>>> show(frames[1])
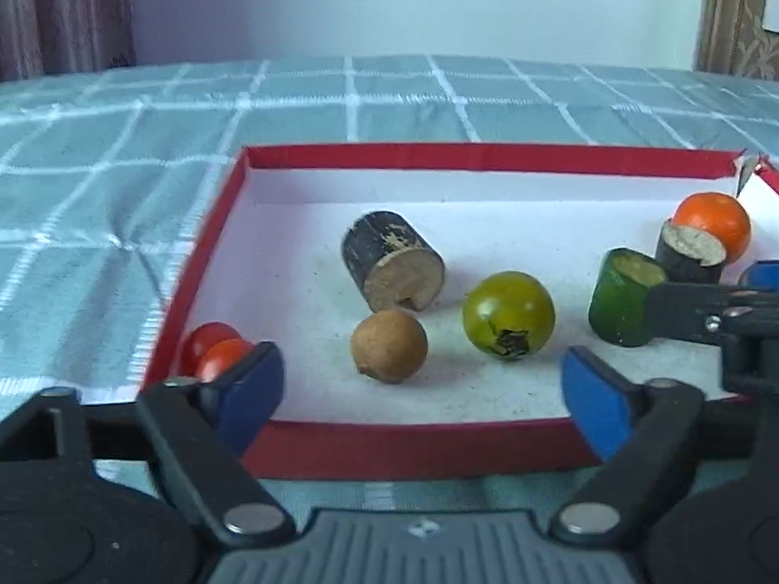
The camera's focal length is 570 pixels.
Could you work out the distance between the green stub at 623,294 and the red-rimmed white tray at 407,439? 110 millimetres
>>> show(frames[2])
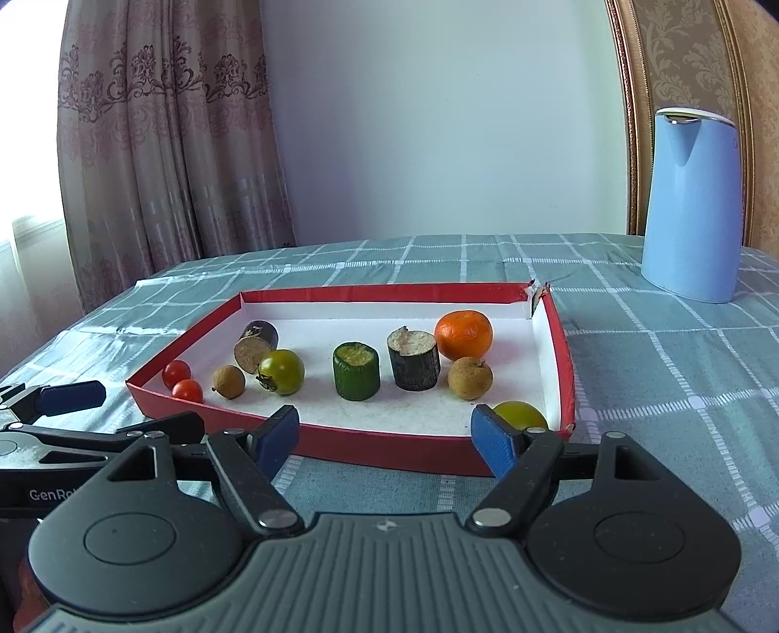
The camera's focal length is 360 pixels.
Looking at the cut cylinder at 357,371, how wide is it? 31 millimetres
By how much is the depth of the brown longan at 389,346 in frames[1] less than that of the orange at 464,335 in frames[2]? 69 millimetres
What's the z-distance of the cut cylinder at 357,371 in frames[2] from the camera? 239 millimetres
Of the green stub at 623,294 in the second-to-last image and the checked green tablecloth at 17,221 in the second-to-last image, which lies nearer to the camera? The green stub
